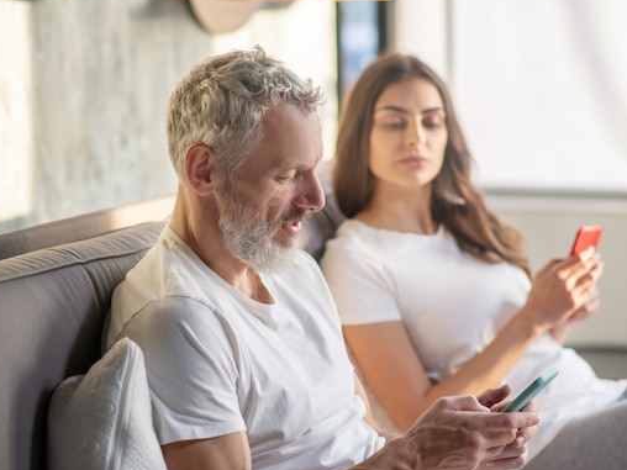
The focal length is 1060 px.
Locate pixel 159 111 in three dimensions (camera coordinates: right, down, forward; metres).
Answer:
(-0.39, -0.32, 2.72)

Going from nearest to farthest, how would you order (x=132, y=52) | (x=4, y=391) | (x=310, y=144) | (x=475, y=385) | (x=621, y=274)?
(x=4, y=391)
(x=310, y=144)
(x=475, y=385)
(x=132, y=52)
(x=621, y=274)

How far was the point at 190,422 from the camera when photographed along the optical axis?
4.54ft

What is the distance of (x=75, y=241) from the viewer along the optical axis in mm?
1751

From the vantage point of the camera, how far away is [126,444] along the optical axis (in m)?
1.32

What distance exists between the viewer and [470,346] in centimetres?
224

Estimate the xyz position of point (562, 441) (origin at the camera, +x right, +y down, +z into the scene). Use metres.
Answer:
(0.50, 0.41, 2.11)

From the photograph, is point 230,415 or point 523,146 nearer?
point 230,415

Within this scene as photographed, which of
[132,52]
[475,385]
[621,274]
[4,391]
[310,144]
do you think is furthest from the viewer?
[621,274]

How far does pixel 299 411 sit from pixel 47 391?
37 centimetres

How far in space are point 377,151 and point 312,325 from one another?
0.78 m

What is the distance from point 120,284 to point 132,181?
1073mm

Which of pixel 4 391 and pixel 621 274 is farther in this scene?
pixel 621 274

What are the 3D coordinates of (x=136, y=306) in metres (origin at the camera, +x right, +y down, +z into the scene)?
(-0.25, 0.10, 1.49)

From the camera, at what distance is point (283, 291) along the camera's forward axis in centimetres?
173

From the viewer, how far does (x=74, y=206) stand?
2.41 m

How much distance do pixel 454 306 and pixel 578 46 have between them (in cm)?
180

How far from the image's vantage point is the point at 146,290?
1511 mm

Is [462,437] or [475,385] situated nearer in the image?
[462,437]

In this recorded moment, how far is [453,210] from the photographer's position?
8.18ft

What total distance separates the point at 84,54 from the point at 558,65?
1.98m

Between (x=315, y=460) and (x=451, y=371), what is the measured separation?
70 cm

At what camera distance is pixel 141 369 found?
1.35m
